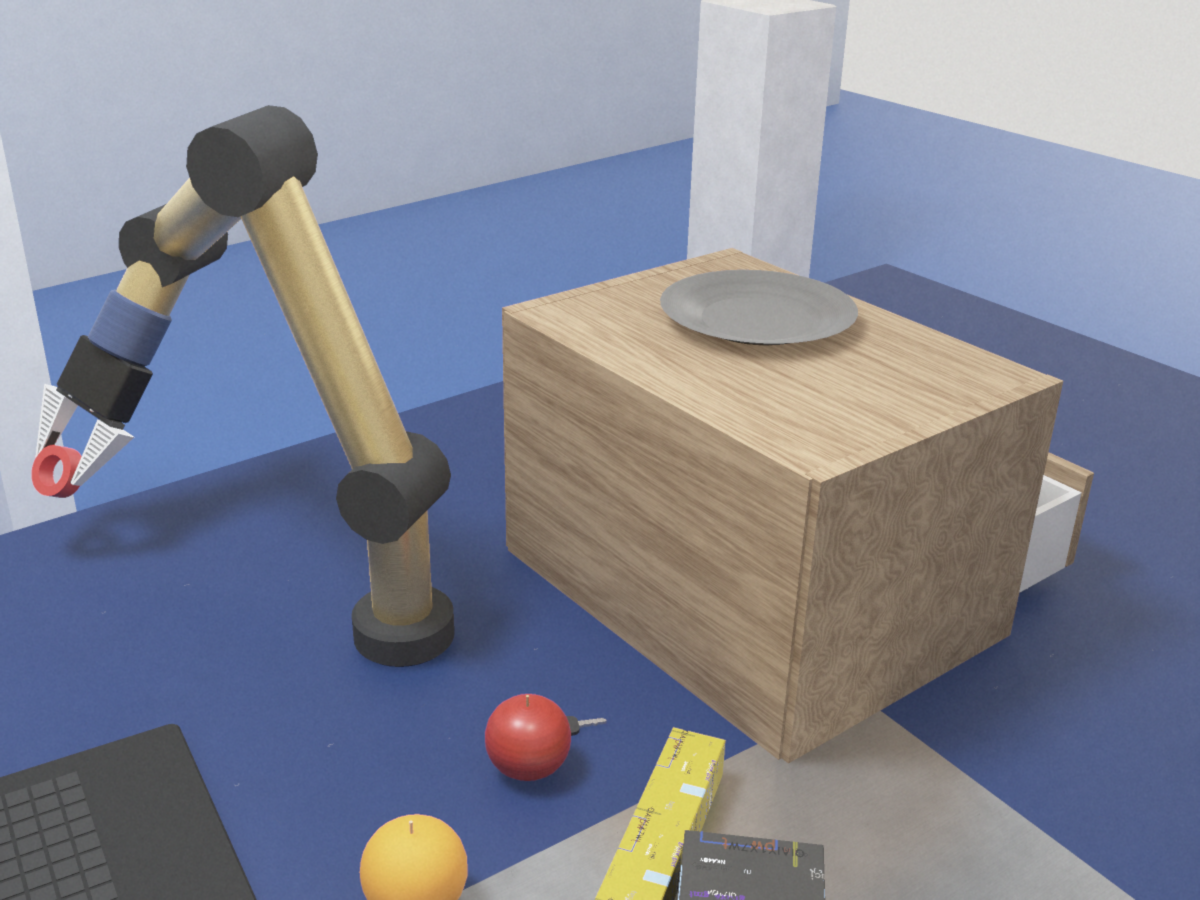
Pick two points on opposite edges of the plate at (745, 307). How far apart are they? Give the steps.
Physical span ~ 18.4 cm
Edges: (662, 307), (856, 307)
Apparent span = 856 - 662 = 194 px
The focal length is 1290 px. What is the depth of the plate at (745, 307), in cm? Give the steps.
Depth = focal length * physical span / apparent span = 1290 * 18.4 / 194 = 122.4 cm
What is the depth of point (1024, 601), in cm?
129.7
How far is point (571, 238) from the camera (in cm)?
426.1
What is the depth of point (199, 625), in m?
1.235
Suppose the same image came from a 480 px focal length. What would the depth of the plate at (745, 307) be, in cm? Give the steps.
Depth = focal length * physical span / apparent span = 480 * 18.4 / 194 = 45.5 cm
